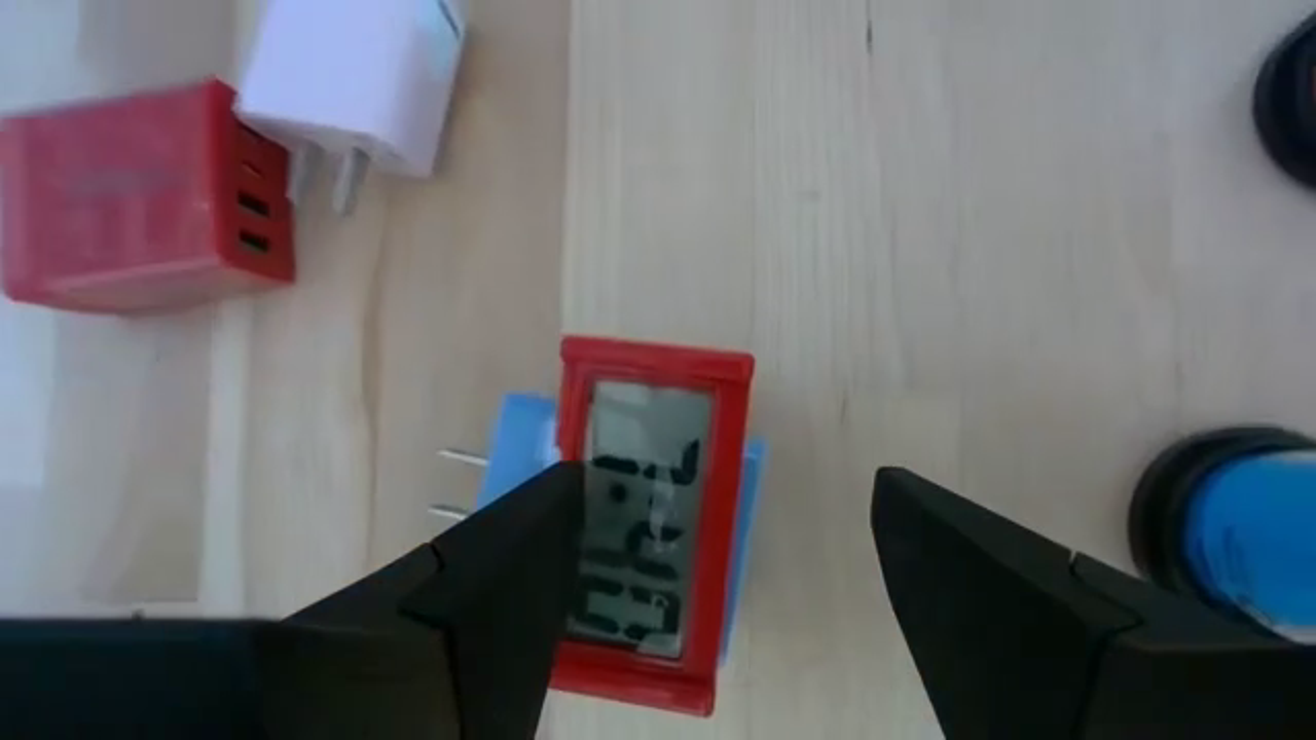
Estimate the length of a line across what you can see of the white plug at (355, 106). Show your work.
Physical size ≈ 4.6 cm
Endpoints: (239, 106), (449, 106)
Size in pixels = 449 - 239 = 210 px
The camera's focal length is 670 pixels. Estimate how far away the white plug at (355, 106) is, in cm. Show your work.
Depth = focal length × physical size / size in pixels = 670 × 4.6 / 210 = 14.7 cm
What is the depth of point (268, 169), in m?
0.17
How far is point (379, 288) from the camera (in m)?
0.17
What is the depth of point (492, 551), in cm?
7.2
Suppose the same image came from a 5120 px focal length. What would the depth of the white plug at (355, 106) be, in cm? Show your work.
Depth = focal length × physical size / size in pixels = 5120 × 4.6 / 210 = 112.2 cm
